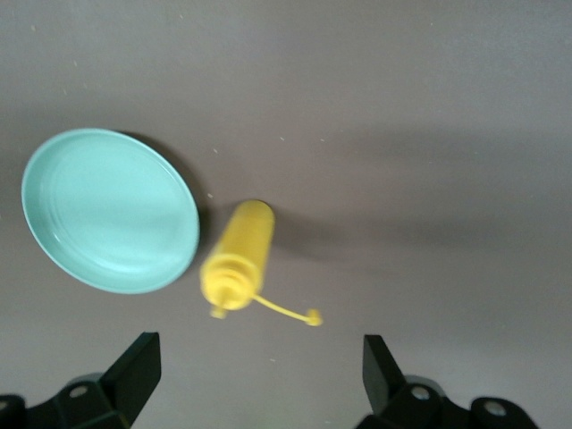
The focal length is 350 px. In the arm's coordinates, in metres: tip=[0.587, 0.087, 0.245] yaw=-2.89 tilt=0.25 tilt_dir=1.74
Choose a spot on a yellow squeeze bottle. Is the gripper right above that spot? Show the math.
Yellow squeeze bottle: at (233, 268)
Going straight down, the gripper lands at: (280, 191)
Gap right in the picture ≈ -0.031 m
Gap up in the picture ≈ -0.018 m
Picture right, in the arm's axes = (cos(yaw), sin(yaw)) = (cos(-2.89), sin(-2.89)) = (-0.969, -0.249)
Picture up, in the arm's axes = (-sin(yaw), cos(yaw)) = (0.249, -0.969)
Move = gap right × picture right + gap up × picture up = -0.031 × (-0.969, -0.249) + (-0.018) × (0.249, -0.969) = (0.026, 0.025) m
New position = tip + move = (0.587, 0.087) + (0.026, 0.025) = (0.613, 0.112) m
Distance to move = √(0.026² + 0.025²) = 0.036 m
Lined up (within 0.02 m)? 0.036 ≥ 0.02, so no
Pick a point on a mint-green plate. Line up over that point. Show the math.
Mint-green plate: at (110, 210)
Going straight down, the gripper lands at: (280, 191)
Gap right in the picture ≈ -0.201 m
Gap up in the picture ≈ -0.023 m
Picture right, in the arm's axes = (cos(yaw), sin(yaw)) = (cos(-2.89), sin(-2.89)) = (-0.969, -0.249)
Picture up, in the arm's axes = (-sin(yaw), cos(yaw)) = (0.249, -0.969)
Move = gap right × picture right + gap up × picture up = -0.201 × (-0.969, -0.249) + (-0.023) × (0.249, -0.969) = (0.189, 0.072) m
New position = tip + move = (0.587, 0.087) + (0.189, 0.072) = (0.776, 0.159) m
Distance to move = √(0.189² + 0.072²) = 0.202 m
Already lined up (within 0.02 m)? 0.202 ≥ 0.02, so no
